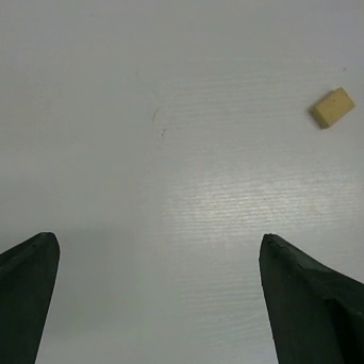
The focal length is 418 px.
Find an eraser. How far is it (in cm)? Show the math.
Location: (332, 107)
Endpoints: (315, 121), (347, 95)
Span in pixels = √((347 − 315)² + (121 − 95)²) = 41 px
True span ≈ 3.6 cm
Distance = focal length × true span ÷ span in pixels = 418 × 3.6 ÷ 41 = 36.7 cm
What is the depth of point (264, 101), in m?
0.367
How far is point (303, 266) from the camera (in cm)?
10.7
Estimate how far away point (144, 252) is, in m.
0.347
